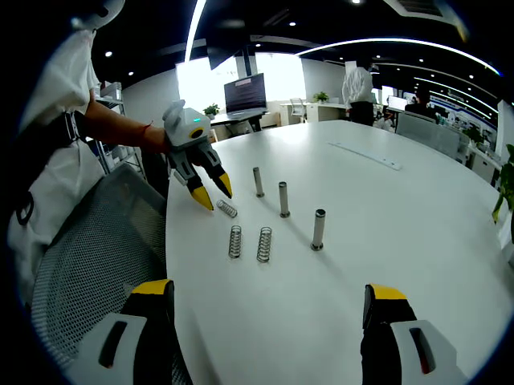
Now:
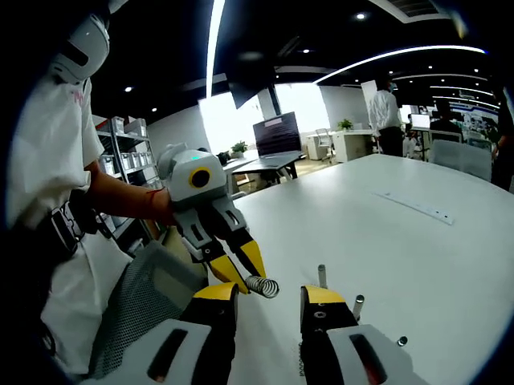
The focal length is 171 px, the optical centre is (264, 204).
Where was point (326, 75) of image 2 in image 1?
[310, 49]
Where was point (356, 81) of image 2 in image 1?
[341, 59]
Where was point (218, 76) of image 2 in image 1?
[198, 41]
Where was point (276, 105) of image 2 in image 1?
[248, 67]
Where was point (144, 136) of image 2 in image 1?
[118, 100]
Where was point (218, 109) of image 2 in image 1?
[195, 72]
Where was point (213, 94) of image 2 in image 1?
[191, 58]
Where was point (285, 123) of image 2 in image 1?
[254, 83]
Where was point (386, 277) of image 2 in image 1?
[322, 192]
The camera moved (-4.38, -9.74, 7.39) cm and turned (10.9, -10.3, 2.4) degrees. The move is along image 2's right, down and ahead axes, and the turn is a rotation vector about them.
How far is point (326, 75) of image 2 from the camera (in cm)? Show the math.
In image 1: (310, 49)
Lens distortion: too large to triangulate
Depth by eye ≈ 359.7 cm
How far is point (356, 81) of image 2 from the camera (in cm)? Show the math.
In image 1: (341, 59)
Lens distortion: too large to triangulate
Depth by eye ≈ 408.3 cm
